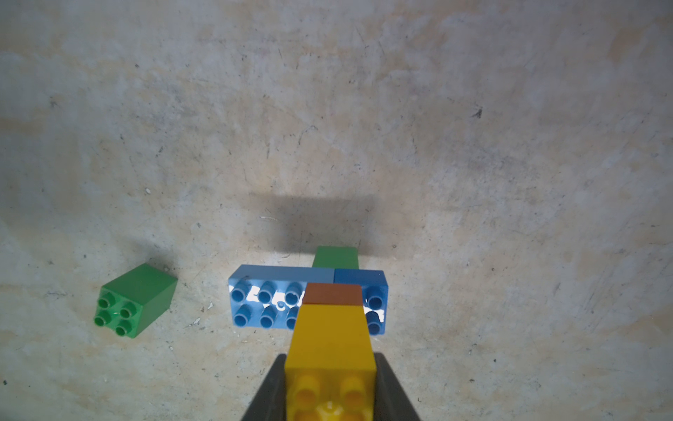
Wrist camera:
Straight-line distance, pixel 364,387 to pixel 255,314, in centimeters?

approx 9 centimeters

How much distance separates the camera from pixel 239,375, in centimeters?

24 centimeters.

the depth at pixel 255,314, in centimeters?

I'd estimate 14 centimeters.

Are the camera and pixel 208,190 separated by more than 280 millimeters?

No

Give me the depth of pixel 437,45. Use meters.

Approximately 0.15 meters.

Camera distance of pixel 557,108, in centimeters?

The depth is 16 centimeters.

